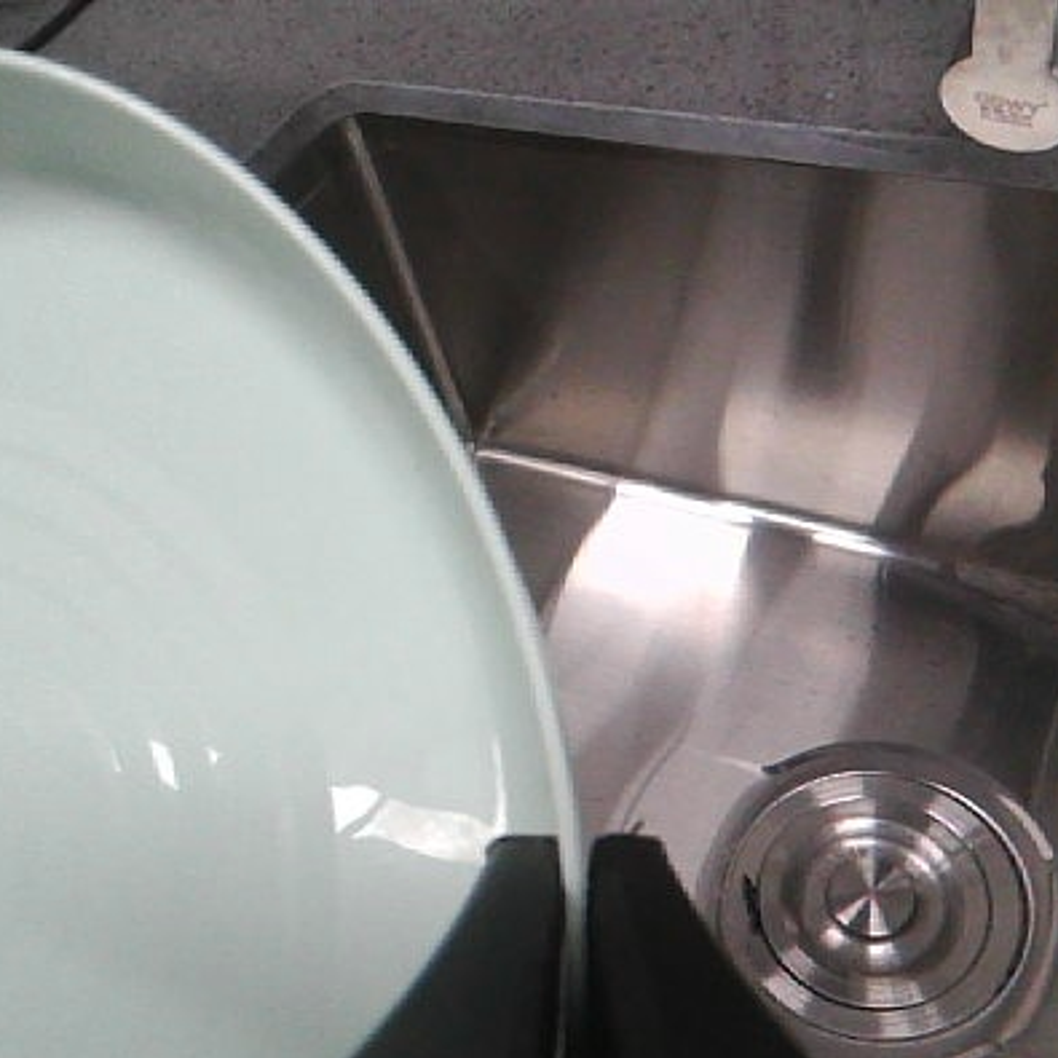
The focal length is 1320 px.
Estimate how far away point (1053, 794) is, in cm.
52.3
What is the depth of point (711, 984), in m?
0.090
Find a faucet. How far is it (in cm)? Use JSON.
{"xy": [1043, 65], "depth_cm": 38.4}
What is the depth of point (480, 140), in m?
0.565
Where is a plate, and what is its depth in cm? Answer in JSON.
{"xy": [137, 703], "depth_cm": 17.1}
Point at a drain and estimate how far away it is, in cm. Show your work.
Pixel: (877, 890)
Edges: (777, 766), (1007, 1038)
Apparent size = √((1007 - 777)² + (1038 - 766)²) = 356 px
Real size ≈ 13.8 cm
Depth = focal length × real size / apparent size = 1320 × 13.8 / 356 = 51.2 cm
